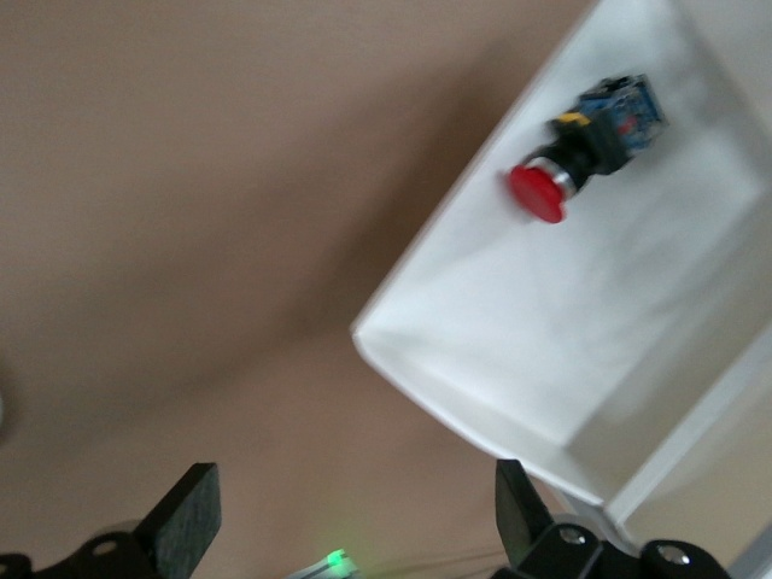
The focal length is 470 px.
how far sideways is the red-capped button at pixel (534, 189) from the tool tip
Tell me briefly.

Something like 0.085 meters to the right.

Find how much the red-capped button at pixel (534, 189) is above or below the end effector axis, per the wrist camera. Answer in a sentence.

Shift 0.109 meters up to line up.

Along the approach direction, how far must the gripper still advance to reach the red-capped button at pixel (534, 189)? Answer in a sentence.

That'd be 0.086 meters.

